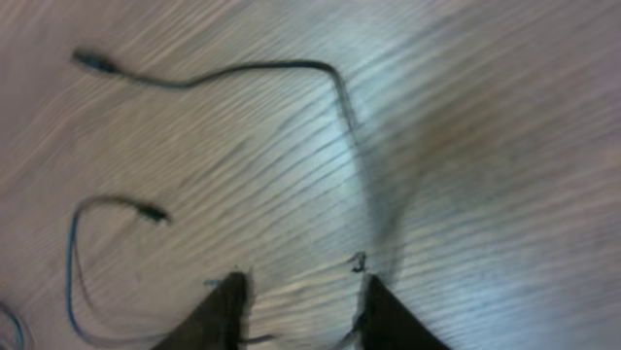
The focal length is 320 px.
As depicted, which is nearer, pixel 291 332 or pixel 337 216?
pixel 337 216

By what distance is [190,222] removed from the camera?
0.282 meters

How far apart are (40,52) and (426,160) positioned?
1.140 ft

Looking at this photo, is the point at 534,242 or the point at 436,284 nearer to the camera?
the point at 534,242

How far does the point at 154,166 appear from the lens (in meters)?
0.278

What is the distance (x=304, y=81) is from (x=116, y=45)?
16.7 cm

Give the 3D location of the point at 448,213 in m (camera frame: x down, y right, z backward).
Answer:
(0.027, 0.097, -0.223)

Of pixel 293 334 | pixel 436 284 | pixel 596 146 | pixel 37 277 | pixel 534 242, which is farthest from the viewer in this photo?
pixel 37 277

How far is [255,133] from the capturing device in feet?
0.808

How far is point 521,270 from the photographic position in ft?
0.718

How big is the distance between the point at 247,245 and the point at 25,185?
255mm

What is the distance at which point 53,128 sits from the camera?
0.978 feet

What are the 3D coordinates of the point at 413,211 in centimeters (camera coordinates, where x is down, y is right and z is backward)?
(2.6, 7.5, -22.9)

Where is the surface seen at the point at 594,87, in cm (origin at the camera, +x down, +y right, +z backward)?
(-5.1, 16.7, -18.5)

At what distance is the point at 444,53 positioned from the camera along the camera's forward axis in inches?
7.91

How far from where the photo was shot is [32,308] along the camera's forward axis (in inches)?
14.50

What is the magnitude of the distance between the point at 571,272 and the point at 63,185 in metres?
0.438

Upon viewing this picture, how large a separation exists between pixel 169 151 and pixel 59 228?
17.2 cm

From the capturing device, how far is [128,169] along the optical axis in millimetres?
286

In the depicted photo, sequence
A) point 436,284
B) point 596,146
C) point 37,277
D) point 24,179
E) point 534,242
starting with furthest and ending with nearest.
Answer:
point 37,277, point 24,179, point 436,284, point 534,242, point 596,146

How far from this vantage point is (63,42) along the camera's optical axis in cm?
27.3

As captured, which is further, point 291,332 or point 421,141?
point 291,332

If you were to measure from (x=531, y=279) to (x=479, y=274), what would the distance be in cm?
3.3
